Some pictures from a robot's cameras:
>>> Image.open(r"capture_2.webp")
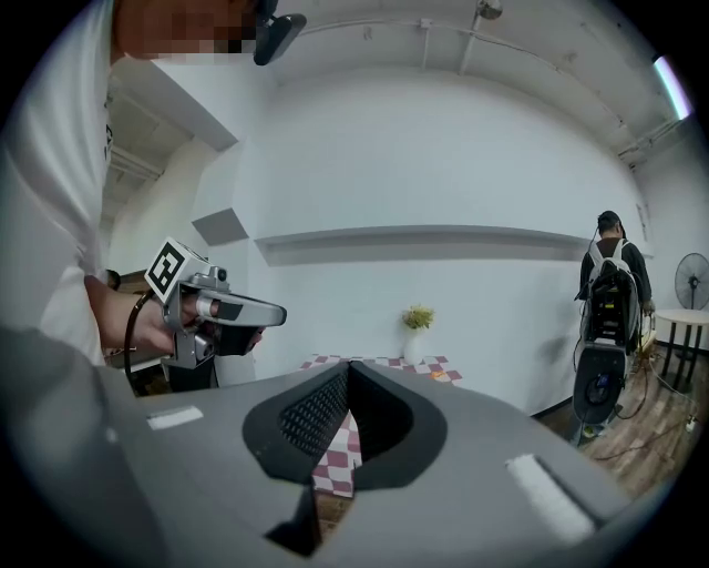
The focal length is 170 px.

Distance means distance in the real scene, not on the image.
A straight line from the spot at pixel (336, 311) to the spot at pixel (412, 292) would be 18.5 inches long.
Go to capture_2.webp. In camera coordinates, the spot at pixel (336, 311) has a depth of 39.9 inches.
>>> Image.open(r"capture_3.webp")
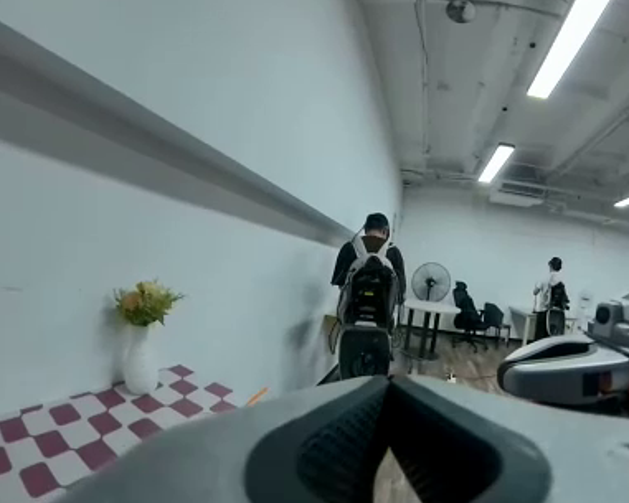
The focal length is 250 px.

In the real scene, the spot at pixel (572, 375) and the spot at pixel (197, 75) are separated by 36.8 inches, point to point.
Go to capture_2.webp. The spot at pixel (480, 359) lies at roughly 33.6 inches from the camera.
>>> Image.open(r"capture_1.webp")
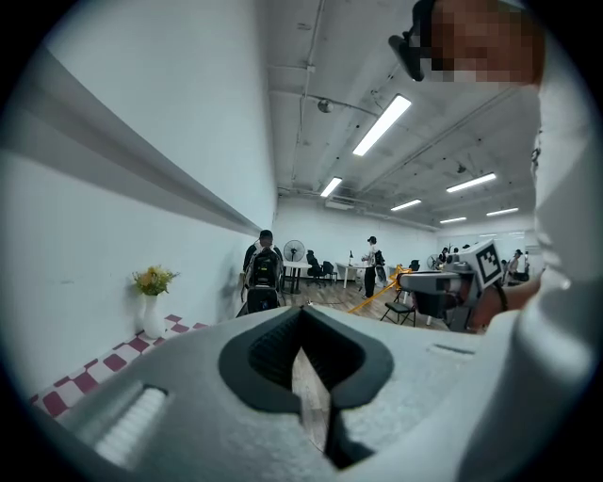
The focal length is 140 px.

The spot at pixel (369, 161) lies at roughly 115.0 inches from the camera.
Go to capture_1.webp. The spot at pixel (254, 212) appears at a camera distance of 74.6 inches.
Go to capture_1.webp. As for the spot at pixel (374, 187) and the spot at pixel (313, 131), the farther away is the spot at pixel (374, 187).
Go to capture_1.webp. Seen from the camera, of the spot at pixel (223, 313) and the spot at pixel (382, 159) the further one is the spot at pixel (382, 159).
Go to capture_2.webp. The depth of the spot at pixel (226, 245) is 37.6 inches.
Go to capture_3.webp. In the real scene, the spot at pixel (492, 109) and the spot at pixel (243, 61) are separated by 115.9 inches, point to point.
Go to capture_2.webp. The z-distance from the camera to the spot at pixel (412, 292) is 36.9 inches.
